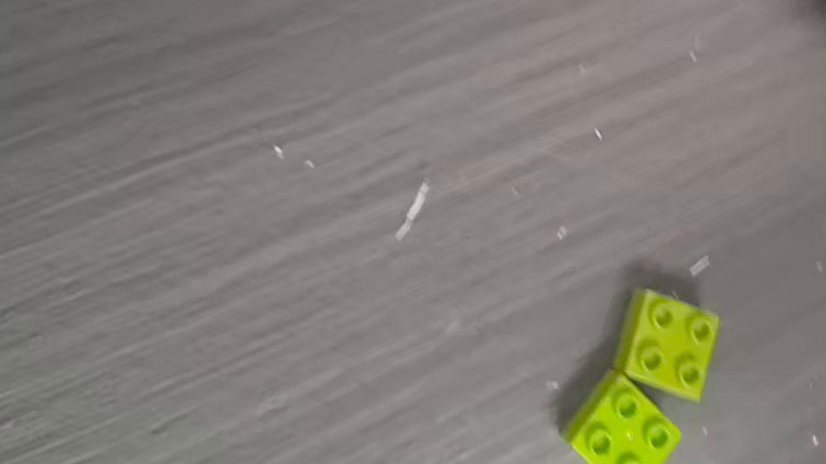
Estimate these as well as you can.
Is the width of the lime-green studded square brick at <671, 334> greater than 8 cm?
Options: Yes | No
No
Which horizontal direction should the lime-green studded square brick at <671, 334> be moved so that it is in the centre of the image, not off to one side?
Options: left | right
left
